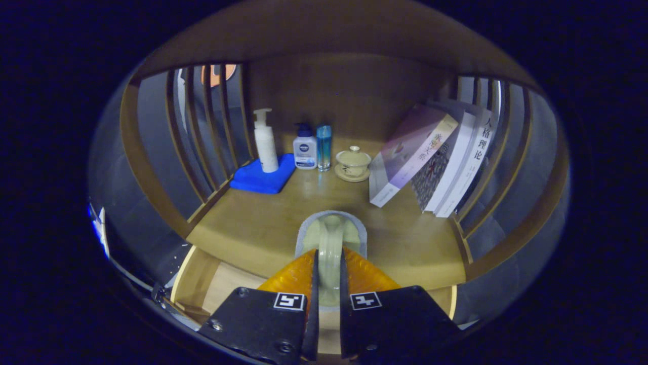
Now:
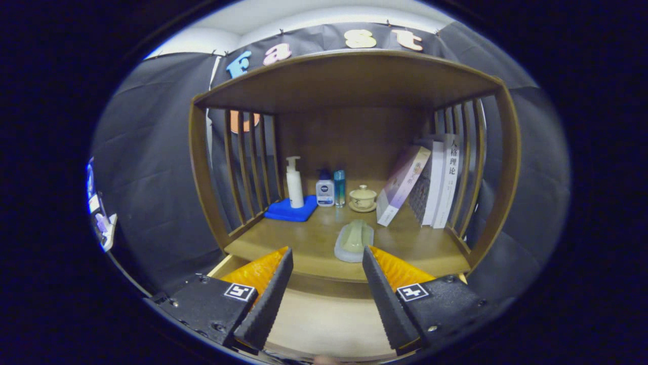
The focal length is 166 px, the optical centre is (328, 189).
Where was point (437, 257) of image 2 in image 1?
[435, 260]
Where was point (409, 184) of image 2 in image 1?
[421, 161]
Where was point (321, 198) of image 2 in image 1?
[299, 160]
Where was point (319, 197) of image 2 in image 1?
[297, 158]
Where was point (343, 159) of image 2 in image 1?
[330, 112]
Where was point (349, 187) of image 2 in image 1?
[336, 147]
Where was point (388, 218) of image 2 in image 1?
[384, 197]
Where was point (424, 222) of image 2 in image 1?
[427, 207]
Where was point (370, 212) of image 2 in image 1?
[361, 182]
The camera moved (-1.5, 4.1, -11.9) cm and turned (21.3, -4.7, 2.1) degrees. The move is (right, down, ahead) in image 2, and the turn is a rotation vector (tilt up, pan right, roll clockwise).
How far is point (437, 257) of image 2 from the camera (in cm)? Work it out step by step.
Same point in image 1: (435, 260)
Lens distortion: too large to triangulate
Depth by eye ≈ 25.4 cm
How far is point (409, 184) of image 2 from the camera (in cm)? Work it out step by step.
Same point in image 1: (421, 161)
Lens distortion: too large to triangulate
Depth by eye ≈ 35.1 cm
